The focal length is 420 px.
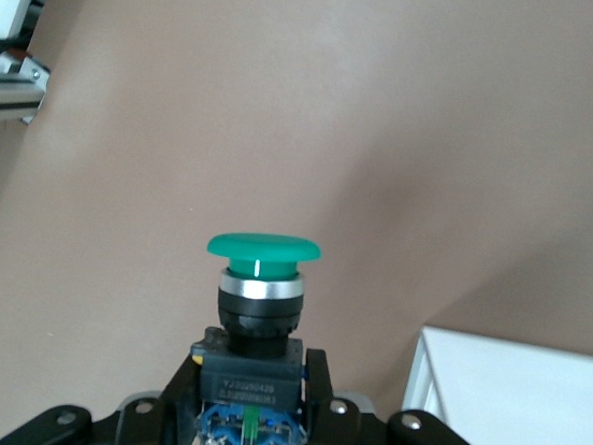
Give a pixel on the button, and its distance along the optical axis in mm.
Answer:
(261, 287), 133 mm

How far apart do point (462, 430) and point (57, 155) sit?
1.835 feet

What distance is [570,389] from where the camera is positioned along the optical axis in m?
0.437

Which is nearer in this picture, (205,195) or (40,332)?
(205,195)

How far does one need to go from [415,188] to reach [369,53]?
0.159 metres

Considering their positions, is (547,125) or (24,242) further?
(24,242)

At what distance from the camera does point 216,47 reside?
18.39 inches

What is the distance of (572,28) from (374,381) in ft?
1.536

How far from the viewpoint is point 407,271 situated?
1.695ft

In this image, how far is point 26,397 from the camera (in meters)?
0.667

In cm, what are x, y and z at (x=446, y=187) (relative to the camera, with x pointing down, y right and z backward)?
(-4.0, 17.2, -48.1)

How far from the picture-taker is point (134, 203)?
0.537 metres

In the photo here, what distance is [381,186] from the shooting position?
490 mm

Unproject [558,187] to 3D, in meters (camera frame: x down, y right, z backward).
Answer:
(-0.039, 0.290, -0.465)

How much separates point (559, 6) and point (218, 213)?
0.426 metres

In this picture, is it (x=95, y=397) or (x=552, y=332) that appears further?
(x=95, y=397)

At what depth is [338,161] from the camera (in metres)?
0.488

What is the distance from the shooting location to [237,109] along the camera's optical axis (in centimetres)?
48.4
